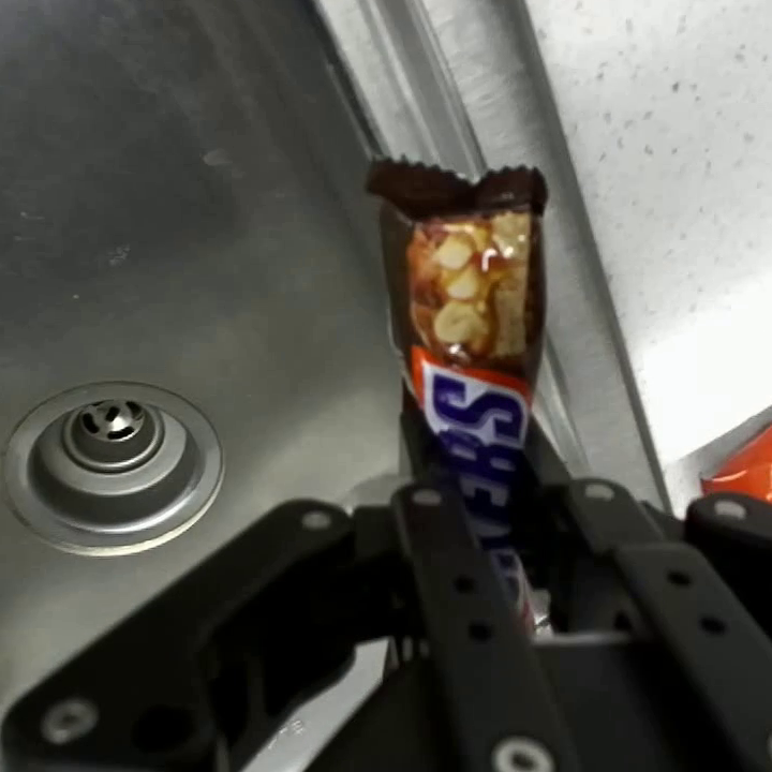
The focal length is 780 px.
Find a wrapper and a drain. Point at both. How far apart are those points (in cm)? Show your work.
Wrapper: at (460, 223), depth ≈ 13.3 cm
Drain: at (112, 464), depth ≈ 44.7 cm
Gap in the image plane ≈ 16.4 cm
Depth gap = 44.7 − 13.3 = 31.4 cm
Distance = √(gap in the image plane² + depth gap²) = √(16.4² + 31.4²) = 35.4 cm
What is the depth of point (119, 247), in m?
0.348
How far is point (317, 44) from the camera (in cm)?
20.9
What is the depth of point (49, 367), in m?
0.372
